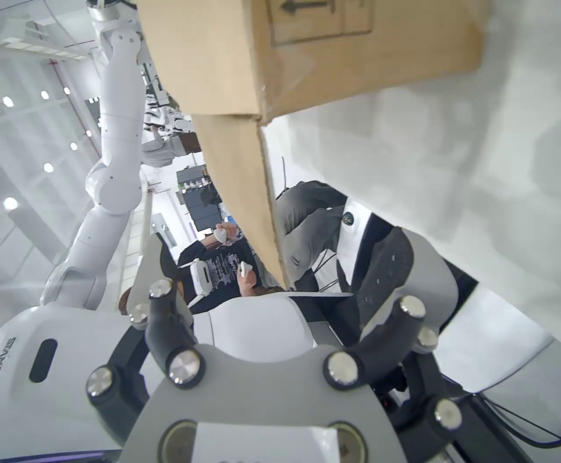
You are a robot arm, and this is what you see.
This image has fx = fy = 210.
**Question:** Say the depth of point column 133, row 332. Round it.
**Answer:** 8 cm.

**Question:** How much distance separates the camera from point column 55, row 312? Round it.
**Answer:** 35 cm.

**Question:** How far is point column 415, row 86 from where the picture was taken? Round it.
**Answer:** 17 cm.

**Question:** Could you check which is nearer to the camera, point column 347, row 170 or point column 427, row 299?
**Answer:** Point column 427, row 299.

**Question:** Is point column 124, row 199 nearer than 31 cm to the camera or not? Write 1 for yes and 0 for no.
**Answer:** 0

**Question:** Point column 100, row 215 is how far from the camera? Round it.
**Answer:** 47 cm.

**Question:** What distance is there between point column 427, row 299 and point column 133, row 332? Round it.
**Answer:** 11 cm.

